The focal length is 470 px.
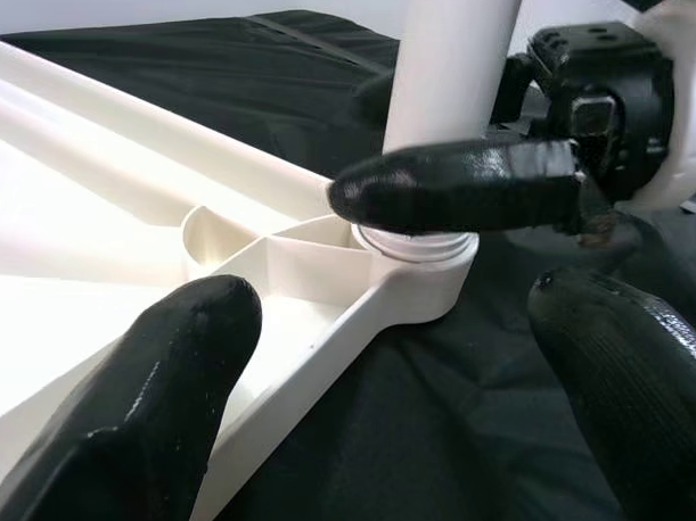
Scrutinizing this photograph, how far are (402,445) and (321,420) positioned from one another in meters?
0.027

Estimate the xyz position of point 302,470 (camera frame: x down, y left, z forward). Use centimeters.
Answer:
(6.3, 1.4, 14.0)

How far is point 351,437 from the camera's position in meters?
0.150

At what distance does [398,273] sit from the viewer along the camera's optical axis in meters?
0.165

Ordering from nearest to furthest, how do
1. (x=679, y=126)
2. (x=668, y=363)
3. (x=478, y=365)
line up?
(x=668, y=363) → (x=679, y=126) → (x=478, y=365)

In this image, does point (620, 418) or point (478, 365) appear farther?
point (478, 365)

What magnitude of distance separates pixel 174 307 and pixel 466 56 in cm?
9.8

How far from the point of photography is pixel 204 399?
72 mm

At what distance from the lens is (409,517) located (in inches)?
5.11

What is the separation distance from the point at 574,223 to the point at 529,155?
0.078ft

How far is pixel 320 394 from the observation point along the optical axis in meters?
0.151

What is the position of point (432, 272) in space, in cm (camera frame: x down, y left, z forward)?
(0.4, -3.0, 16.5)

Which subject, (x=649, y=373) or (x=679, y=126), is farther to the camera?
(x=679, y=126)

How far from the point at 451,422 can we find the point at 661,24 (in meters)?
0.133

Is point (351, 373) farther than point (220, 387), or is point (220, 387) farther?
point (351, 373)

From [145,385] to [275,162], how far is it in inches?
5.77

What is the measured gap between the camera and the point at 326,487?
13.6 centimetres

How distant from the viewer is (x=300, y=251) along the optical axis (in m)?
0.169

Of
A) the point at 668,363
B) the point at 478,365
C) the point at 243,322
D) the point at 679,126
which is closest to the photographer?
the point at 668,363

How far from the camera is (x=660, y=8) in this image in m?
0.125

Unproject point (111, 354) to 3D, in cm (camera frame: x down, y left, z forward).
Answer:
(1.4, 3.5, 6.9)

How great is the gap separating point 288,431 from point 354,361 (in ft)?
0.130

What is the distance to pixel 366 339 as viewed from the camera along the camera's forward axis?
0.169 m
